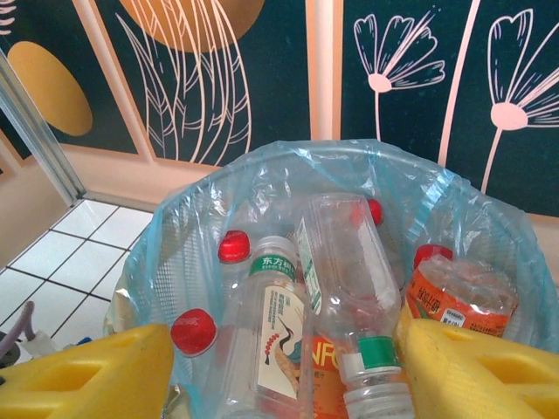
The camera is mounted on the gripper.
Prompt: For a viewer looking at a mirror reflection of this photo, which item sits on the right-hand side, the green label located at <268, 262> or the bottle located at <354, 296>?
Response: The green label.

Prompt: Horizontally speaking, is the green label located at <268, 262> between the bottle located at <354, 296> and the left edge of the image?
Response: Yes.

